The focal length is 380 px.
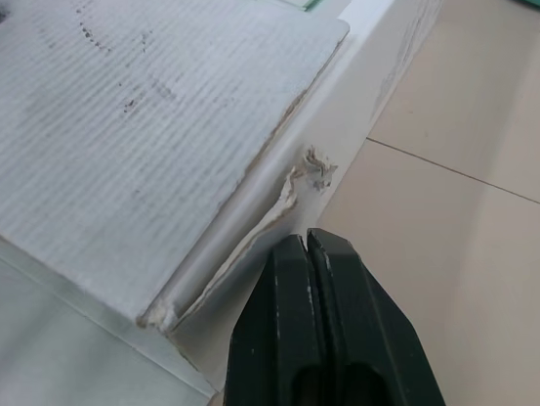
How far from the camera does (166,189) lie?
0.244 ft

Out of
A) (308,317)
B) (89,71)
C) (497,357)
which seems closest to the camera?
(308,317)

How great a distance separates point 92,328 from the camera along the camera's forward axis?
140 mm

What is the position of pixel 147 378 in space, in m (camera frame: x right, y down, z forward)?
(-0.042, 0.060, 0.130)

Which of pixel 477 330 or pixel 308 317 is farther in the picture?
pixel 477 330

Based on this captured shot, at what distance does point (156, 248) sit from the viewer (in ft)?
0.22

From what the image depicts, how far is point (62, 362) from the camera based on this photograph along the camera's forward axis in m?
0.13

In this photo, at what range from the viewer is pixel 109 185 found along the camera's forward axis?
0.07m

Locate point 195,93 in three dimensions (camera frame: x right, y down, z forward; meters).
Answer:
(-0.017, -0.025, 0.089)

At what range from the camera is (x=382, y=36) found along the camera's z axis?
11.9cm

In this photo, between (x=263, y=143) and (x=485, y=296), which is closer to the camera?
(x=263, y=143)

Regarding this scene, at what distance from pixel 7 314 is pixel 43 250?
4.07 inches

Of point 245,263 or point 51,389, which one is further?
point 51,389

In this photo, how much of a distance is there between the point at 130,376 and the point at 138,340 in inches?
0.46

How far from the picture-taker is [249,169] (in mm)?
78

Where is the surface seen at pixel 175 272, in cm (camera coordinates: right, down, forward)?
(-1.6, 1.2, 6.6)

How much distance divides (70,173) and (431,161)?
0.16m

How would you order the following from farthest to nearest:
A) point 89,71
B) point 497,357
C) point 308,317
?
point 497,357, point 89,71, point 308,317

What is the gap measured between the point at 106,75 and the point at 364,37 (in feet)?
0.22

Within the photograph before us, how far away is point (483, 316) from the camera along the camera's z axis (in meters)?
0.14

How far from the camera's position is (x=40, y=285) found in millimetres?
149

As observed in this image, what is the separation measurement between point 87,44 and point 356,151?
0.367 feet

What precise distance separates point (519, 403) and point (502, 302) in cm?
3.6
